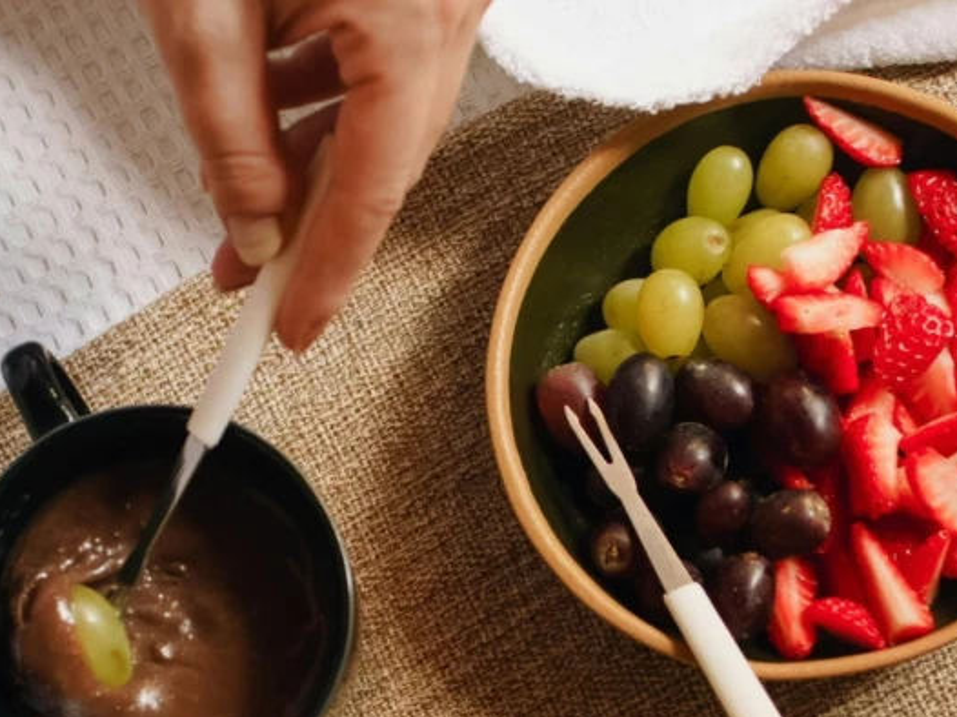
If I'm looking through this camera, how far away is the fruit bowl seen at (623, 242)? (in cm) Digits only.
59.3
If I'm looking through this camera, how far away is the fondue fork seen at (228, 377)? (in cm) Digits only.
47.5
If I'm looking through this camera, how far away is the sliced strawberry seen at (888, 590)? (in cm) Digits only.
54.7
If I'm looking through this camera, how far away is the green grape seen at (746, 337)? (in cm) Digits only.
56.2
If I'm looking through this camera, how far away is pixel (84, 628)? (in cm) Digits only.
50.1
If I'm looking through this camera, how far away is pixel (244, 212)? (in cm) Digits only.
47.1
